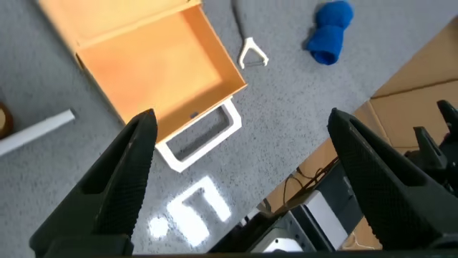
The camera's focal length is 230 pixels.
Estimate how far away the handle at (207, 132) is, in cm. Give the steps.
Actual size ≈ 14.5 cm
Edges: (165, 160), (238, 113)
Size in the image = √((238 − 165)² + (160 − 113)²) = 87 px
Depth = focal length × actual size ÷ size in the image = 230 × 14.5 ÷ 87 = 38.3 cm
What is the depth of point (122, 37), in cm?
36.2
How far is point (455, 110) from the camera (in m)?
0.42
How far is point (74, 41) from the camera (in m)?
0.27
